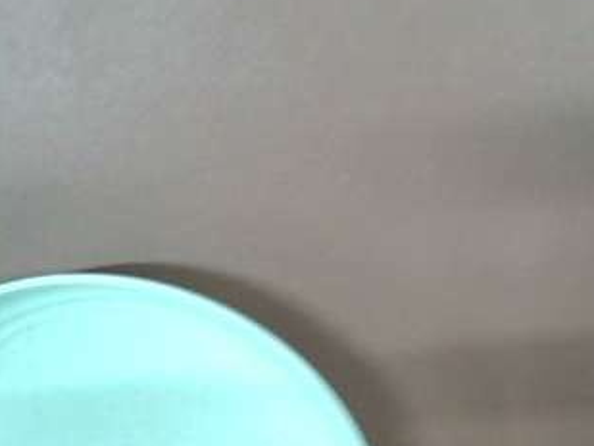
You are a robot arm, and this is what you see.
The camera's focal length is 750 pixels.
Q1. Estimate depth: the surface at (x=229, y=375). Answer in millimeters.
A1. 269mm

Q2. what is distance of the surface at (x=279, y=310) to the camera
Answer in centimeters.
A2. 27cm

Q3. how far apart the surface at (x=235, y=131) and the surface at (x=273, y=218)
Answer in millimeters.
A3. 32mm

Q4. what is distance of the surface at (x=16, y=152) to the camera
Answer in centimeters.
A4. 27cm

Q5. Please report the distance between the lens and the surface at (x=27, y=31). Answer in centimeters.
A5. 26cm

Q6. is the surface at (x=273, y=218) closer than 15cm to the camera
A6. No

